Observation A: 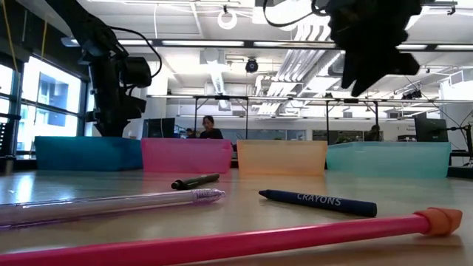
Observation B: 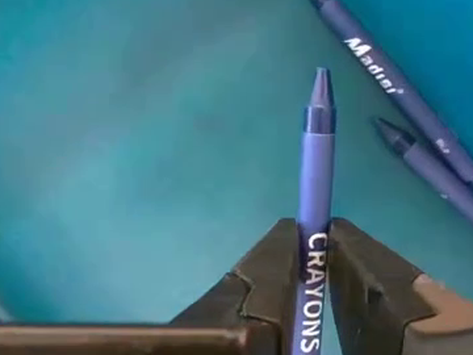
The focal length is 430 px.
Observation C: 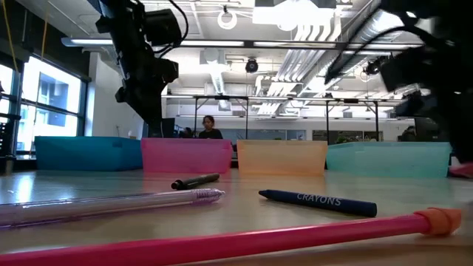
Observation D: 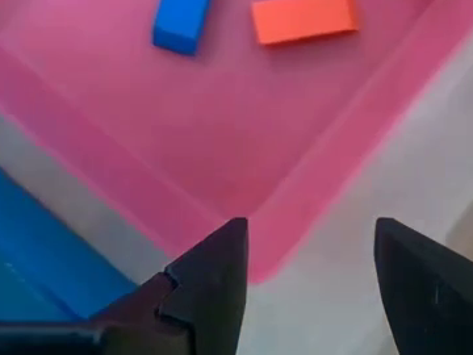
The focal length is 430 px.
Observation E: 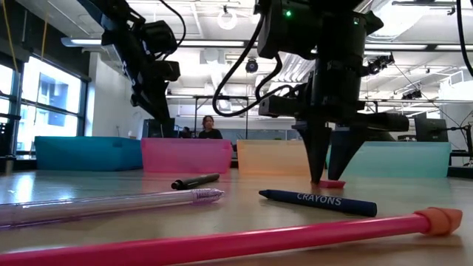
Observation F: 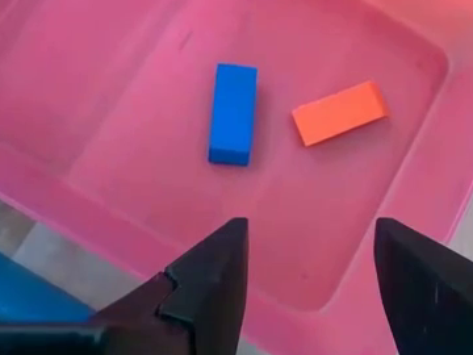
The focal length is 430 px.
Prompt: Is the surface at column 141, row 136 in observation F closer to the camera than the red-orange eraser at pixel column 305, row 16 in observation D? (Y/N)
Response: N.

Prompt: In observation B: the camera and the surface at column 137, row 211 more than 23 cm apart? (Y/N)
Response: N.

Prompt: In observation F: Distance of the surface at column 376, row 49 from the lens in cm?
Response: 22.5

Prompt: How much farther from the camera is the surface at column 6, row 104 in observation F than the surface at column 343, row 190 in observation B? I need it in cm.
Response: 7.7

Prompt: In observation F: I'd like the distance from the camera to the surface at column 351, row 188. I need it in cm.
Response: 21.7

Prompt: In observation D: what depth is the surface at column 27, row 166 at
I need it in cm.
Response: 20.4

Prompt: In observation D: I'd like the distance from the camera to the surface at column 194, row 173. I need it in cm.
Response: 20.2

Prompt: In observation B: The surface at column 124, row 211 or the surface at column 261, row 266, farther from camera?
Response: surface at column 124, row 211

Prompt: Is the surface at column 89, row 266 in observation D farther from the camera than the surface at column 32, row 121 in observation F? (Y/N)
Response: N.

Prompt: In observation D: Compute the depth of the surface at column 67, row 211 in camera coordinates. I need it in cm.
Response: 20.4

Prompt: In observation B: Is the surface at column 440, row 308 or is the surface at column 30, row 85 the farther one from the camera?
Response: surface at column 30, row 85

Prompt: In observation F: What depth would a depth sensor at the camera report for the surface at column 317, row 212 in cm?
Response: 21.5

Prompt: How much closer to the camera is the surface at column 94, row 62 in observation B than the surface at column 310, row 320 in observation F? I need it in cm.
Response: 5.7

